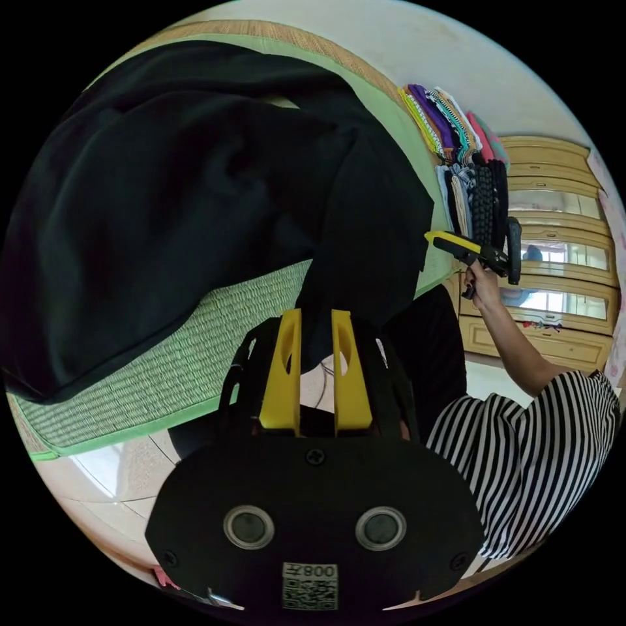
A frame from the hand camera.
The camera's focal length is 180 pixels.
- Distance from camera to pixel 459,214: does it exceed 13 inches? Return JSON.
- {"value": true}
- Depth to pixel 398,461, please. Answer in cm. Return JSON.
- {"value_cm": 4.4}
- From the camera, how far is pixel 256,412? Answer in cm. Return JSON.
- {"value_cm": 6.4}
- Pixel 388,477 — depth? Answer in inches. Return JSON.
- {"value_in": 1.6}
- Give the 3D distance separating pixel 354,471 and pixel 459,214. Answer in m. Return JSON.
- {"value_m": 0.827}
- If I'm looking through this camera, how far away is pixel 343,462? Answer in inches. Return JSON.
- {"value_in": 1.8}
